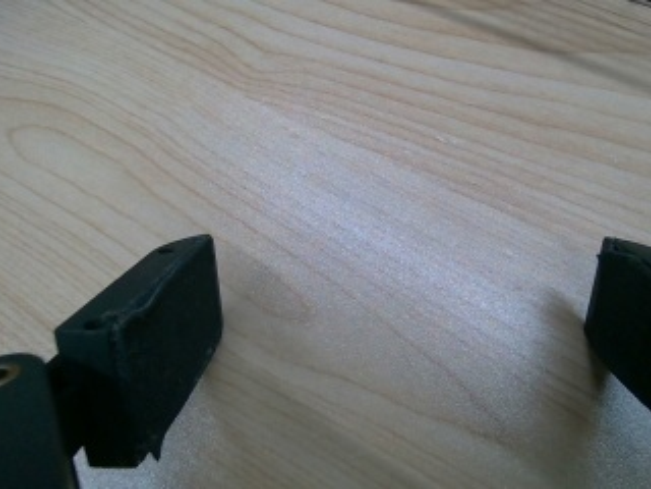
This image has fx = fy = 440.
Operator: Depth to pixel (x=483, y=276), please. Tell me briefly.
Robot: From the lens, pixel (x=483, y=276) is about 103 mm away.
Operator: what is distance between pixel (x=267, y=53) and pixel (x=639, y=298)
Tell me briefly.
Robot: The vector from pixel (x=267, y=53) to pixel (x=639, y=298) has a length of 122 mm.
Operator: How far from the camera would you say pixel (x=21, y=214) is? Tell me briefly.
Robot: Along the camera's viewing axis, pixel (x=21, y=214) is 121 mm out.
